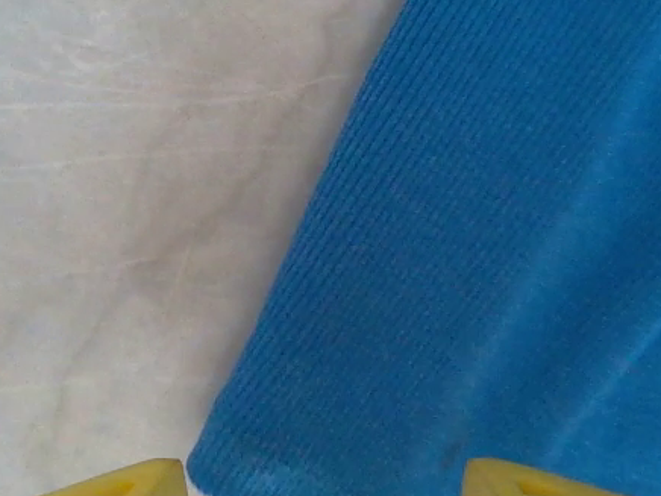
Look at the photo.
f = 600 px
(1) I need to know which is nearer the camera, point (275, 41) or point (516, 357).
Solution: Point (275, 41).
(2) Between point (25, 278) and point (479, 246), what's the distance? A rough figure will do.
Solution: 3 inches.
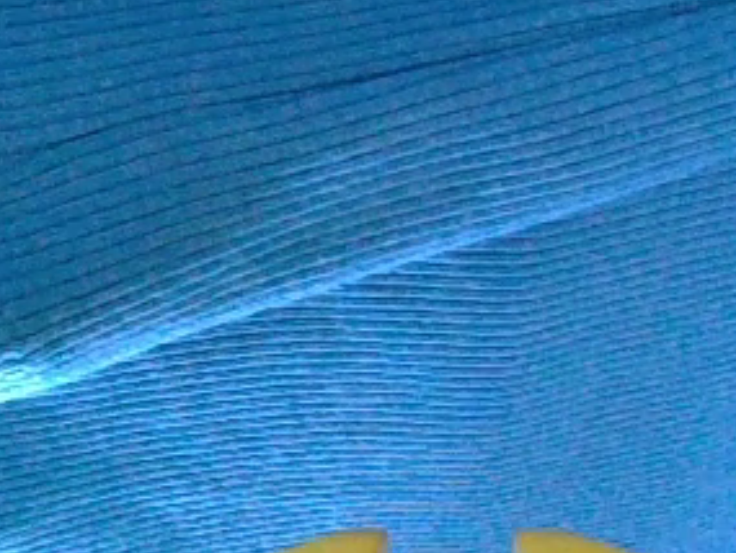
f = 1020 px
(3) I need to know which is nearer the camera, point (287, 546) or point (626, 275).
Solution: Point (626, 275).
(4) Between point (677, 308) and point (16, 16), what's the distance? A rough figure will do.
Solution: 3 inches.
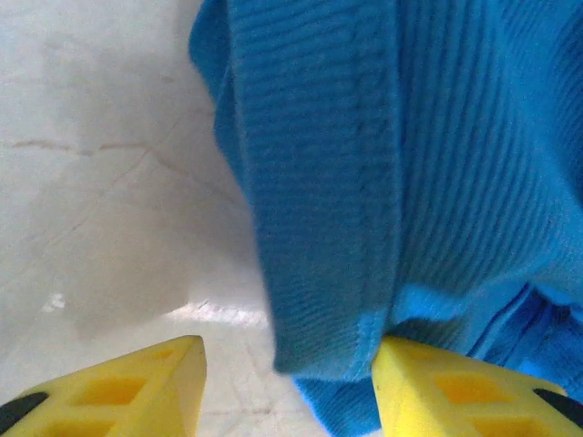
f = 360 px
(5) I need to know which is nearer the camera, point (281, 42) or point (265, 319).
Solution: Point (281, 42).
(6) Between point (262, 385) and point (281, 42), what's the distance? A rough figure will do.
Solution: 4 inches.
